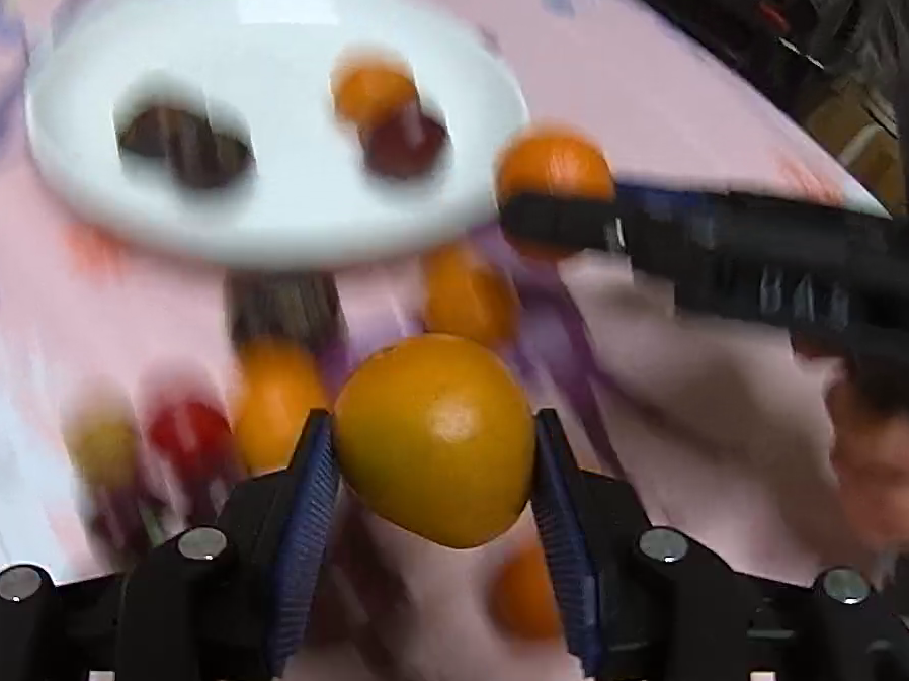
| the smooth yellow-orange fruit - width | 0.038 metres. |
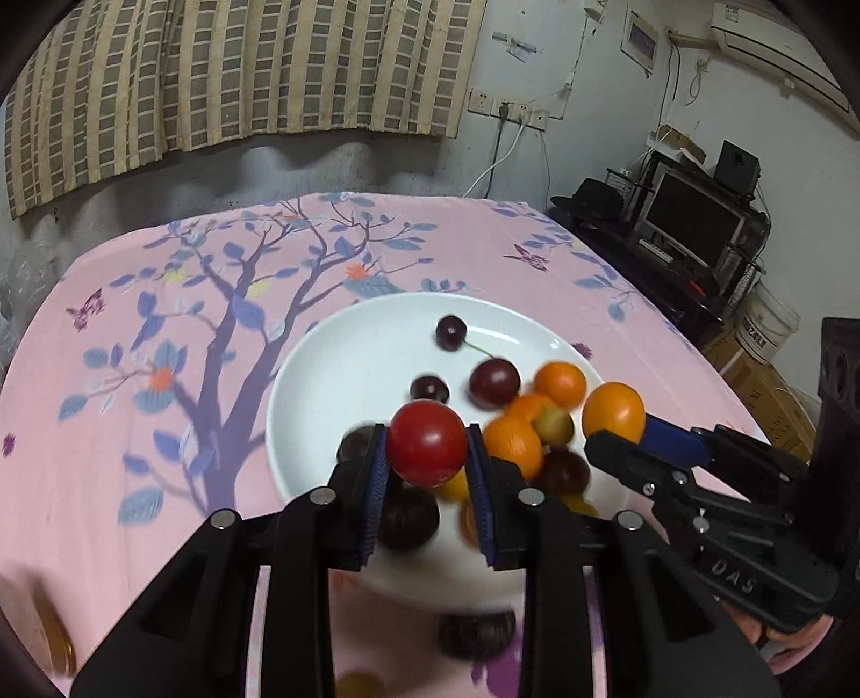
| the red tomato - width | 0.026 metres. |
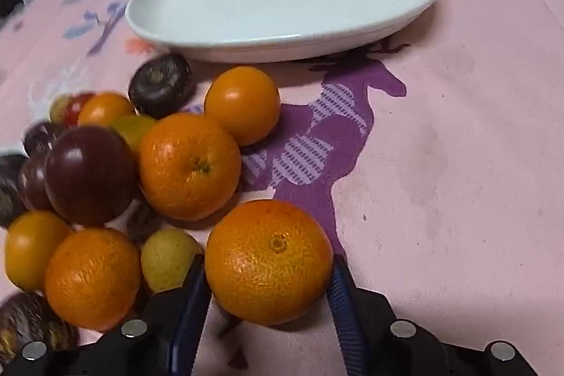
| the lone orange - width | 0.041 metres. |
